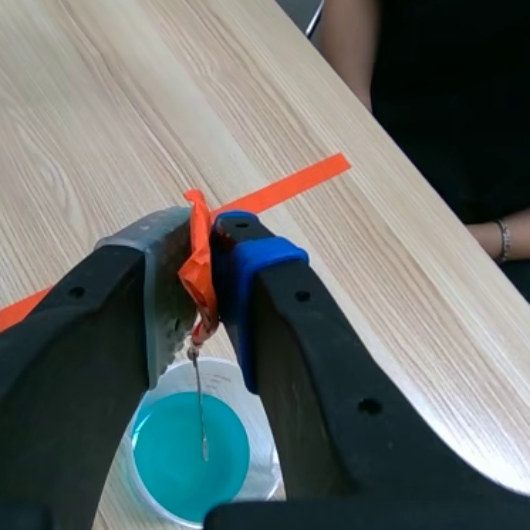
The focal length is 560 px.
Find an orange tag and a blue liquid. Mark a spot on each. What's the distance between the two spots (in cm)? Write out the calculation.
Orange tag: at (196, 274), depth ≈ 11.2 cm
Blue liquid: at (186, 483), depth ≈ 36.3 cm
Gap across the image ≈ 16.7 cm
Depth gap = 36.3 − 11.2 = 25.1 cm
Total distance = √(gap across the image² + depth gap²) = √(16.7² + 25.1²) = 30.1 cm
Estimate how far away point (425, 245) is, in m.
0.527
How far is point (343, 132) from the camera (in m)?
0.569
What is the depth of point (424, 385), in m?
0.460
